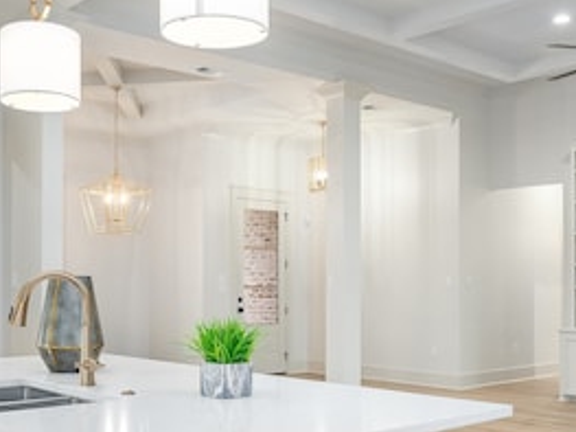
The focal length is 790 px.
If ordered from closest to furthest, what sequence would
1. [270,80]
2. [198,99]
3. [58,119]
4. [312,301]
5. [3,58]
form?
1. [3,58]
2. [58,119]
3. [270,80]
4. [198,99]
5. [312,301]

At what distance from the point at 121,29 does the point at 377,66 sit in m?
2.74

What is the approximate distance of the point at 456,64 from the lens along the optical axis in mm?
7681

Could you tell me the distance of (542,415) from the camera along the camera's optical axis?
6.89 m

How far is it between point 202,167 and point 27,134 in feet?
12.1

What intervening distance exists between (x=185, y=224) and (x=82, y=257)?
1.27 metres

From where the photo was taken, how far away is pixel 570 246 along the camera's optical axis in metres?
8.02

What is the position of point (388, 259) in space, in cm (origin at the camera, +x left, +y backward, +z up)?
(-117, -921, -53)

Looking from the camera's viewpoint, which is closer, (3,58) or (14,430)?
(14,430)

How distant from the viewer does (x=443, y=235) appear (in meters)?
8.62

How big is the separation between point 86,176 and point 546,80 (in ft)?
16.7

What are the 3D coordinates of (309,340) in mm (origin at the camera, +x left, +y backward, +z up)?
(-277, -9998, -1611)

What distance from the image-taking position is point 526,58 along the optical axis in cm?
816

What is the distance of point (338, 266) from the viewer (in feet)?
22.3

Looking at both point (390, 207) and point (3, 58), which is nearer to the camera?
point (3, 58)

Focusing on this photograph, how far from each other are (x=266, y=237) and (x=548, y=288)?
3.65m

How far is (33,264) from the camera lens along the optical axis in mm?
5356

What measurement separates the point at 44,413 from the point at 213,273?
706 centimetres

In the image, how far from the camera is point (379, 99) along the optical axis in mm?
7808

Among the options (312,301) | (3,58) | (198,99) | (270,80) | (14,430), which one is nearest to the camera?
(14,430)

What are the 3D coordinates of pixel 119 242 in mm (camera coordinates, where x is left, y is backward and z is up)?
(2045, -9523, -333)

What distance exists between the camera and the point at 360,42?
7.09m

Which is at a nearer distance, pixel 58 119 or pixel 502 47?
pixel 58 119
